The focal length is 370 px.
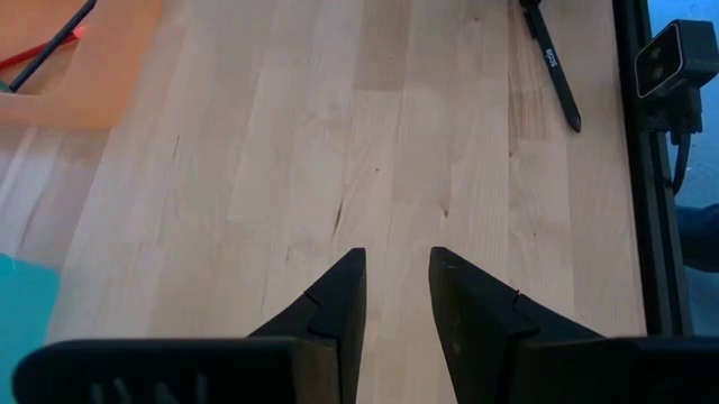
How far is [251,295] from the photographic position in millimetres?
294

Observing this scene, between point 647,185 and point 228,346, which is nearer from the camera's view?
point 228,346

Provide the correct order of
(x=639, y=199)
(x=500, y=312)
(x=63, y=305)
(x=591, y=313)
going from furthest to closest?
(x=63, y=305) → (x=639, y=199) → (x=591, y=313) → (x=500, y=312)

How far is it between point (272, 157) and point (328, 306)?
0.277 meters

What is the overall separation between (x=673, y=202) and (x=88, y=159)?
0.512 meters

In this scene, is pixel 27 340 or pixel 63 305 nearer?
pixel 27 340

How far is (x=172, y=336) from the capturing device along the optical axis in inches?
11.43

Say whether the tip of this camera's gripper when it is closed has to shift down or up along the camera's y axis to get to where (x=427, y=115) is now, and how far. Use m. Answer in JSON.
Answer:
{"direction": "up", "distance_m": 0.101}

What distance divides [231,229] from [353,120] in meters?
0.144

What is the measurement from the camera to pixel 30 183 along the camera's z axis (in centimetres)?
34.6

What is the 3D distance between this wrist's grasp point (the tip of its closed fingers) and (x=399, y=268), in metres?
0.182

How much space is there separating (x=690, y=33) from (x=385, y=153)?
23.6cm

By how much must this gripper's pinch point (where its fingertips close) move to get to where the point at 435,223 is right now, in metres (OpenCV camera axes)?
(0.049, -0.005, 0.186)

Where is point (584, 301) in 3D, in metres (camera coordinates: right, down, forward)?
(0.165, 0.071, 0.268)

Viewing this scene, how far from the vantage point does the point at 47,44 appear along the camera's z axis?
0.382m

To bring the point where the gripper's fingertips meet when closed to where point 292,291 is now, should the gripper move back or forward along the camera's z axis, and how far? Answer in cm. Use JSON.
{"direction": "forward", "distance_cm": 18.2}

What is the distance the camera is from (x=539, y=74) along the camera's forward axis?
1.072ft

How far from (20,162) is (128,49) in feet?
0.502

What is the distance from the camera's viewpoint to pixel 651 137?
296 millimetres

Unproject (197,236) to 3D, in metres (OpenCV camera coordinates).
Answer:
(-0.143, 0.026, 0.313)

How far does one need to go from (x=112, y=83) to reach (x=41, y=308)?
208mm

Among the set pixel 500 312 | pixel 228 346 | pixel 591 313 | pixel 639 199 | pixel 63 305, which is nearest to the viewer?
pixel 228 346

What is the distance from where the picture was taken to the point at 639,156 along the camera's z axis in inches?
11.55

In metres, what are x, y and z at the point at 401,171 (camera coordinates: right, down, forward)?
(0.033, -0.030, 0.312)

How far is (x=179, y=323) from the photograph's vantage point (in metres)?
0.293

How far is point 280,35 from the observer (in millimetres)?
369

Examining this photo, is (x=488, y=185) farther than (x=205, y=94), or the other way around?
(x=205, y=94)
